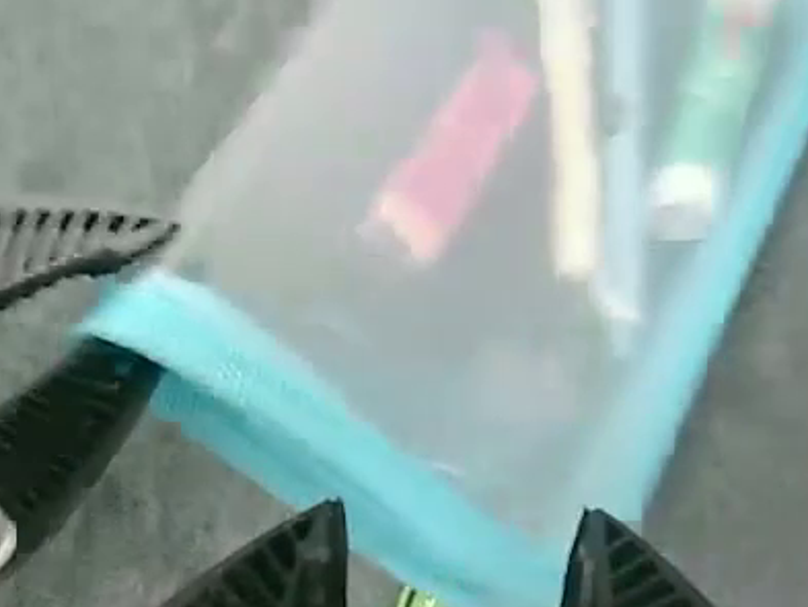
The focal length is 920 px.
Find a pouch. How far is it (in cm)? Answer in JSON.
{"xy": [515, 204], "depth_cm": 26.5}
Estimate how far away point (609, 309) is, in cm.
27.3
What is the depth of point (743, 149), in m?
0.27
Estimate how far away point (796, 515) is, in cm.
28.6
